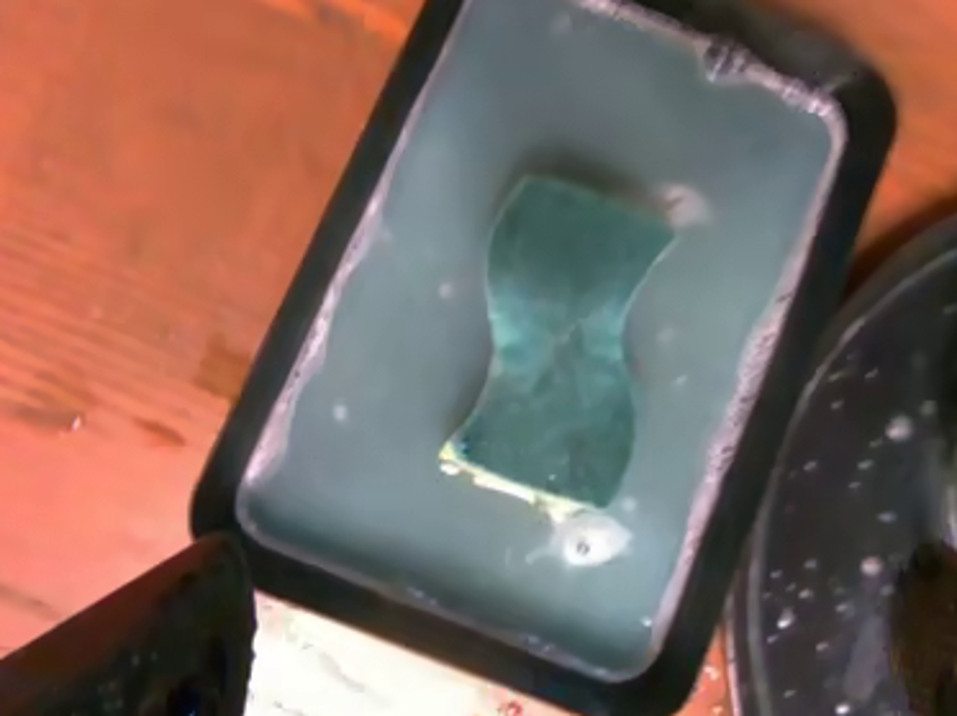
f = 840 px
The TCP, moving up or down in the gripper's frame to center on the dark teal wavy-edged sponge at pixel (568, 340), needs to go 0.08 m down.
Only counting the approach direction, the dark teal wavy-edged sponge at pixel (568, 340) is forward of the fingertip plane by 0.20 m.
